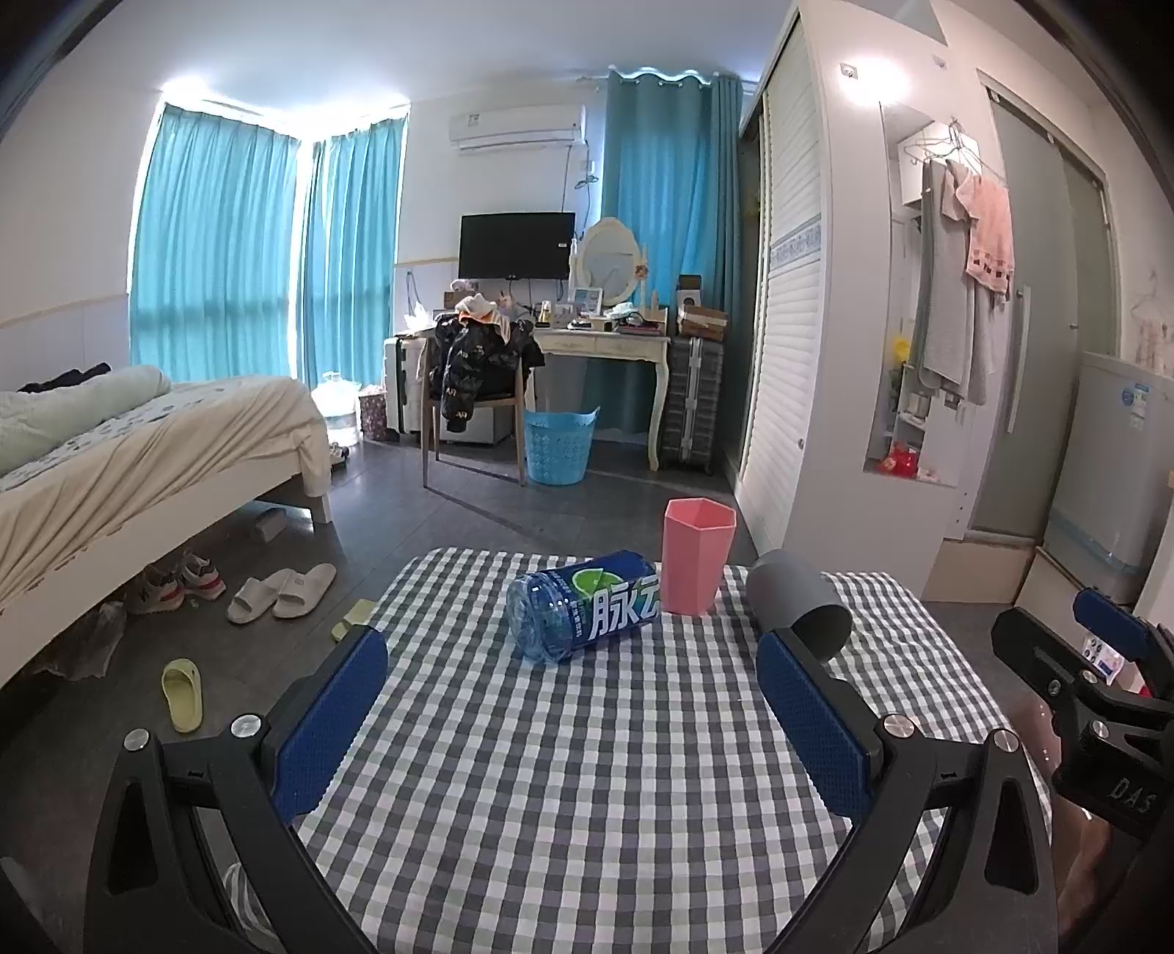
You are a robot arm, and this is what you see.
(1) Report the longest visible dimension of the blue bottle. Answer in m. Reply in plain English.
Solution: I'd put the blue bottle at 0.123 meters.
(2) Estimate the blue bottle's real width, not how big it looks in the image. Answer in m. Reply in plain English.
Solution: It's about 0.061 meters across.
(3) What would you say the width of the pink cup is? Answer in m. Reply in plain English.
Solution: Looks like 0.057 meters.
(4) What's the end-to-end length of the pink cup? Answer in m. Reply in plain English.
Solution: It measures roughly 0.110 meters.
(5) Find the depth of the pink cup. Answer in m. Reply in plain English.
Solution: Somewhere near 0.370 meters.
